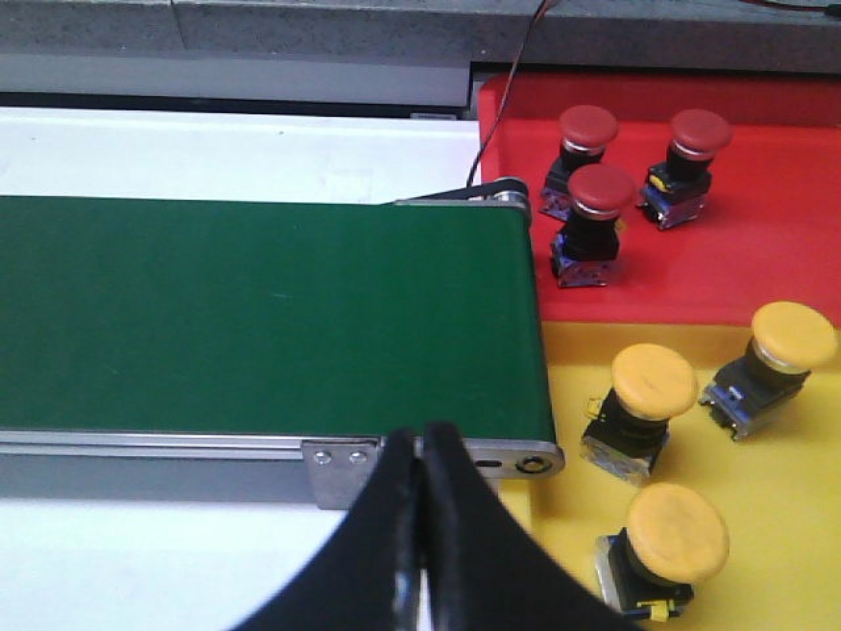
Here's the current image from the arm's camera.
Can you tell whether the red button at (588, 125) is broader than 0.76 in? Yes
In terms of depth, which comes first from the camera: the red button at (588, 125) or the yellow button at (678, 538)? That would be the yellow button.
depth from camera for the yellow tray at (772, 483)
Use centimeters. Maybe 34.0 cm.
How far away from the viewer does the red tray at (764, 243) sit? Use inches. The red tray at (764, 243) sits about 17.8 in away.
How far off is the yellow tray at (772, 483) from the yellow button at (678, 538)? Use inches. roughly 5.1 in
